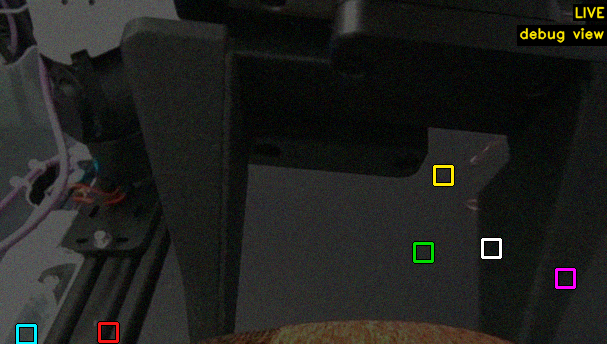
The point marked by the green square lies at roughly 43 centimetres from the camera.
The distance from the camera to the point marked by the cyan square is 41 centimetres.
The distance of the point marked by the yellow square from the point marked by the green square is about 10 centimetres.
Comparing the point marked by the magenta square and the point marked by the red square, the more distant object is the point marked by the red square.
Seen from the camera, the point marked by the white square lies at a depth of 13 centimetres.
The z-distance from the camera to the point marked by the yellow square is 50 centimetres.
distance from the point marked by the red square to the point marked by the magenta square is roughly 37 centimetres
